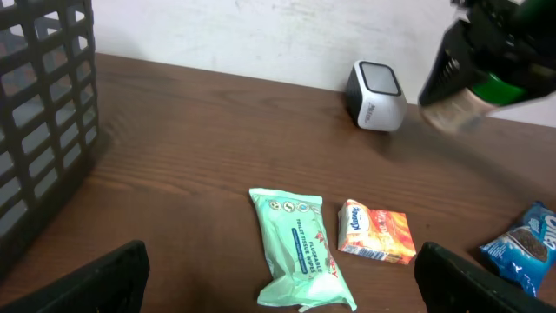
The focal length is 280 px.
left or right of the jaws: the blue Oreo pack
right

Determine how far the end effector tips are from the orange packet at <375, 235>. A rough figure will do.
approx. 0.22 m

Please report the up or down distance, in the wrist camera image, between the gripper's pointing line and the wipes packet at <307, 285>. A rough figure will do.
0.13 m down

If the gripper were to line up with the wipes packet at <307, 285>, would it shift left or right?
right

Teleop check — nudging the hand 0.09 m forward, would it still be short of the blue Oreo pack? Reply YES or NO.
YES

